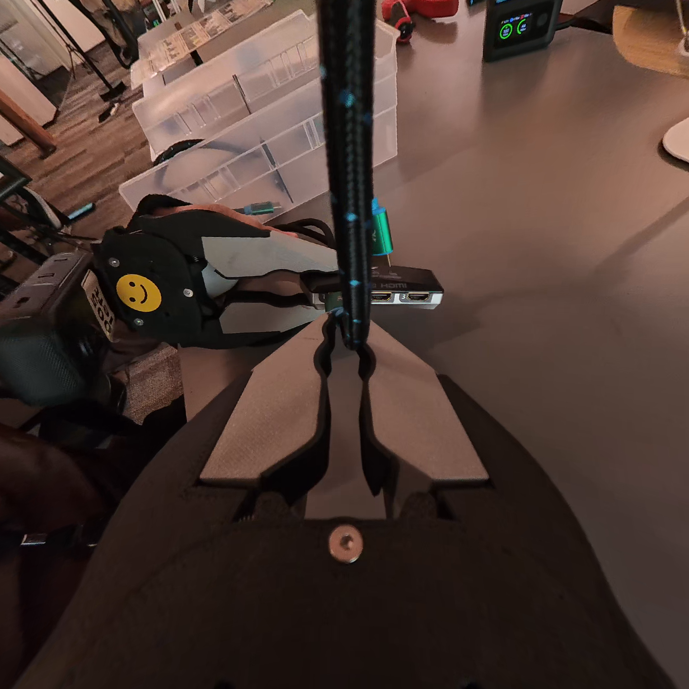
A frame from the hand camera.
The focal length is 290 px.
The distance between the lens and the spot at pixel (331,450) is 20.3 centimetres.
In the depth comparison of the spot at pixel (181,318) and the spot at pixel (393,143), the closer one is the spot at pixel (181,318).
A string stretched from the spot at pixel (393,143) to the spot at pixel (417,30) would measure 33.3 centimetres.
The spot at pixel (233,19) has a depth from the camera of 83.9 centimetres.
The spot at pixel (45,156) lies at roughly 356.0 centimetres from the camera.
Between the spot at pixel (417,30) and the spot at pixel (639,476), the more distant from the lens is the spot at pixel (417,30).
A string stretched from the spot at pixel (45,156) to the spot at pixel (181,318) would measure 542.1 centimetres.
